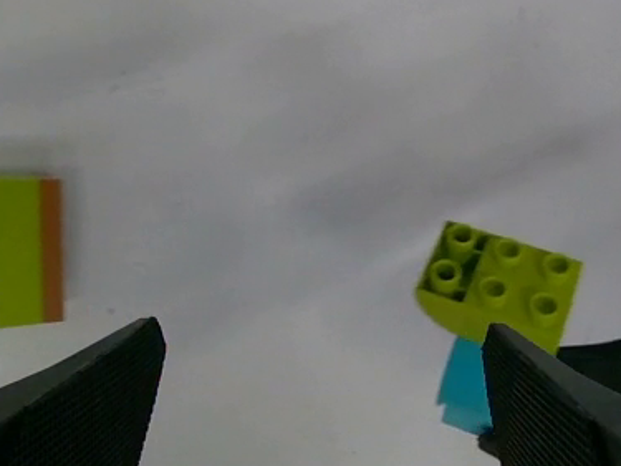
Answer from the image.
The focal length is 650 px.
From the camera's view, which way should the lime green brick at pixel <14, 194> not be slid if it is meant to get closer to the lime green lego at pixel <482, 281> sideways: right or left?
Left
Of the lime green lego at pixel <482, 281> and the lime green brick at pixel <14, 194>, how many sit further right in the photo than the lime green brick at pixel <14, 194>: one or none?
One
Treating the image as a 2D array with row 0 at the bottom, is the lime green brick at pixel <14, 194> in a lower-numbered row than the lime green lego at pixel <482, 281>?
No
